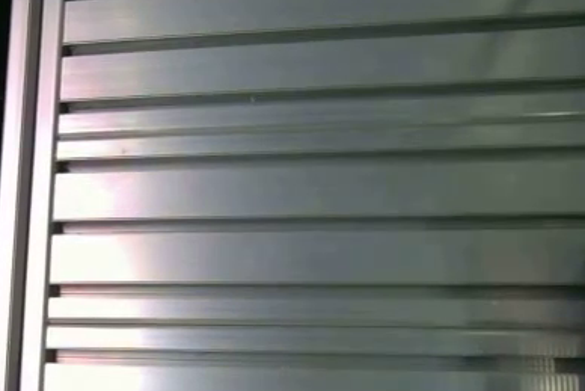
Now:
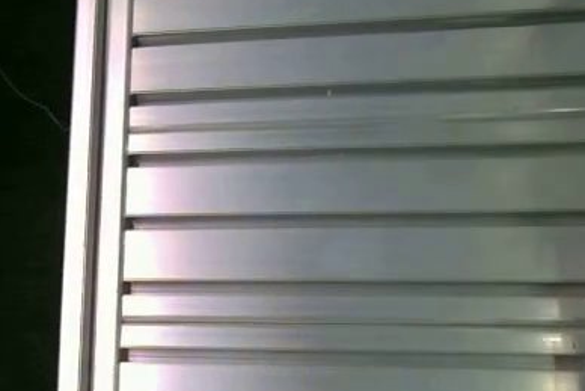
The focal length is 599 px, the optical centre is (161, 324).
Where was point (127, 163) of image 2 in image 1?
[56, 169]
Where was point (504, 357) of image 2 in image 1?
[422, 359]
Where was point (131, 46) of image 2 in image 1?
[62, 54]
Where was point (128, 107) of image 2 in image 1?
[58, 115]
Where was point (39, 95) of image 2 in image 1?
hidden
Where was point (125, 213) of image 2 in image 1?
[53, 218]
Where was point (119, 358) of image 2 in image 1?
[45, 359]
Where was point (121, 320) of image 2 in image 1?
[47, 322]
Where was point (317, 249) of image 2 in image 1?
[238, 253]
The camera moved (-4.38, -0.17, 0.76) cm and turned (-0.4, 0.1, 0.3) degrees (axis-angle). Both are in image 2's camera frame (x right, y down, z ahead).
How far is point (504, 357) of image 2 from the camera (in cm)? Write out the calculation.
In image 1: (422, 359)
Lens distortion: small
With the camera's turn undone = (422, 359) rotated by (0.4, -0.1, -0.3) degrees = (421, 353)
Parallax in x = 421 - 504 = -83 px
Pixels from centre = 421 - 161 = 260 px
Depth = (focal length * move right - pixels from centre * move ahead) / parallax = (599 * (-4.38) - 260 * 0.76) / (-83) = (-2623.62 - 197.6) / (-83) = -2821.22 / (-83) = 34.0 cm
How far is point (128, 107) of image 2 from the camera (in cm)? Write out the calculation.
In image 1: (58, 115)
Lens distortion: small
With the camera's turn undone = (58, 115) rotated by (0.4, -0.1, -0.3) degrees = (56, 111)
Parallax in x = 56 - 128 = -72 px
Pixels from centre = 56 - 161 = -105 px
Depth = (focal length * move right - pixels from centre * move ahead) / parallax = (599 * (-4.38) - (-105) * 0.76) / (-72) = (-2623.62 - (-79.8)) / (-72) = -2543.82 / (-72) = 35.3 cm
